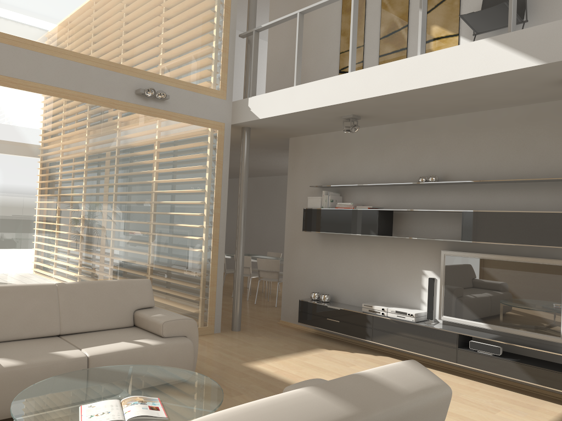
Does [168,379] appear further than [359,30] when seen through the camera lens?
No

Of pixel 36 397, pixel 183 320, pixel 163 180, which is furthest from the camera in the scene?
pixel 163 180

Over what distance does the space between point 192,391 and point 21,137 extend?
10.2 feet

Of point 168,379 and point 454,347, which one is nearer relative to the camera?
point 168,379

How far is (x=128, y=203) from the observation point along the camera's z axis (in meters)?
5.40

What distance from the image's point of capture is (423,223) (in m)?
5.44

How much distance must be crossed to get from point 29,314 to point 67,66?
2526 millimetres

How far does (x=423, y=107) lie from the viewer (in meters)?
4.96

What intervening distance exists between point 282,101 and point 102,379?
3606 mm

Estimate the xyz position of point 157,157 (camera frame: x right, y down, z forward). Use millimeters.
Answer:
(-1431, -612, 5629)

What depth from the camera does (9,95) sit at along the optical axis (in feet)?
15.0

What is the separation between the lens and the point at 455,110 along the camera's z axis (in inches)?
198

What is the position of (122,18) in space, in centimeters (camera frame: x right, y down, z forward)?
(-173, -211, 533)

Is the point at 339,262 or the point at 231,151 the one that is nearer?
the point at 339,262

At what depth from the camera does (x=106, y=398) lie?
286cm

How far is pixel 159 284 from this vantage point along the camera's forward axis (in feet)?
18.6

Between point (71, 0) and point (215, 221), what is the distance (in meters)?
2.91

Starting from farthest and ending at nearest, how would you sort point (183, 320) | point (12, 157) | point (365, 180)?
point (365, 180)
point (12, 157)
point (183, 320)

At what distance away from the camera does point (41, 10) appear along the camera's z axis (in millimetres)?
4763

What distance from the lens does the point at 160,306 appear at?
569 cm

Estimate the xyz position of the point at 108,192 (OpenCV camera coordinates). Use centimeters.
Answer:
(-186, -19, 524)

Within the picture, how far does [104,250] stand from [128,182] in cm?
78

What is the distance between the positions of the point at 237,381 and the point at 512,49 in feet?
11.8
